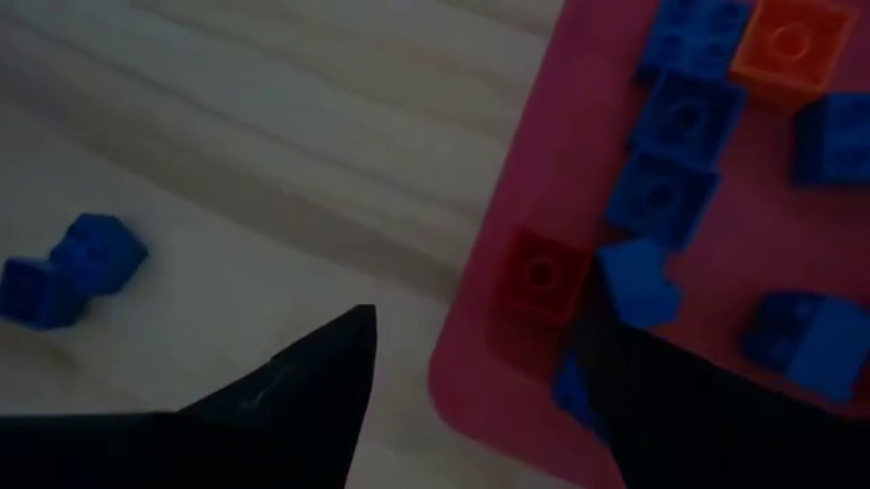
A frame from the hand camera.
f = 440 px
### my fingertips and the red tray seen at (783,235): how far apart in cm?
About 15.3 centimeters

### How does the arm need to move the fingertips, in the gripper frame, to reach the small blue four-stud plastic brick seen at (832,122) in cm?
Right by 13.5 centimeters, up by 4.2 centimeters, forward by 7.2 centimeters

